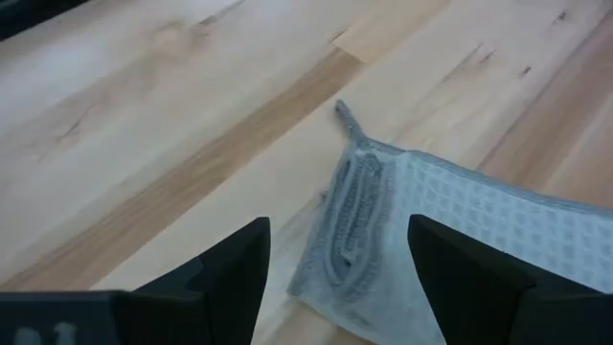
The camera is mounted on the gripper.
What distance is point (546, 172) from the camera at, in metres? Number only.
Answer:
0.18
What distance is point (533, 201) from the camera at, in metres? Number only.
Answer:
0.16
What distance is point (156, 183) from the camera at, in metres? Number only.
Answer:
0.18
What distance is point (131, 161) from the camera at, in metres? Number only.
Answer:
0.19
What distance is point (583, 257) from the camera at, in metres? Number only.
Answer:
0.14
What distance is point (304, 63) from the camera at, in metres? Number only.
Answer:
0.22
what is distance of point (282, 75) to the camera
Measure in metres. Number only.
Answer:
0.22
